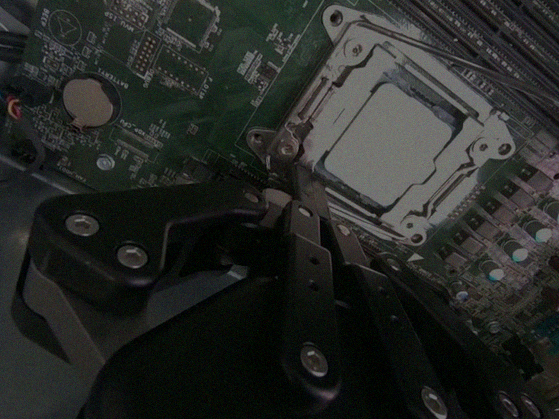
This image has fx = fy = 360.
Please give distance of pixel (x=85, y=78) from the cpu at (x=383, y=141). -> Roughly 0.124 m.
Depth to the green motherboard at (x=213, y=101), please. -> It's 0.149 m away.
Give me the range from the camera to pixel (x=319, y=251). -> Close to 0.102 m.
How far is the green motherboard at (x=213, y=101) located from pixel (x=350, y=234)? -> Somewhere around 0.079 m.
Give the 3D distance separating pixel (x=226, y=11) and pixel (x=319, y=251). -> The distance is about 0.098 m.
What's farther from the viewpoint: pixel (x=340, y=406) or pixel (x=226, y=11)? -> That would be pixel (x=226, y=11).
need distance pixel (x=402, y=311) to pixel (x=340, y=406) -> That's roughly 0.035 m.
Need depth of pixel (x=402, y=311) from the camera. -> The camera is 0.092 m from pixel (x=402, y=311).
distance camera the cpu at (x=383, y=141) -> It's 0.149 m away.
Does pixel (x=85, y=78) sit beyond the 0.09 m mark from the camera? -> Yes.
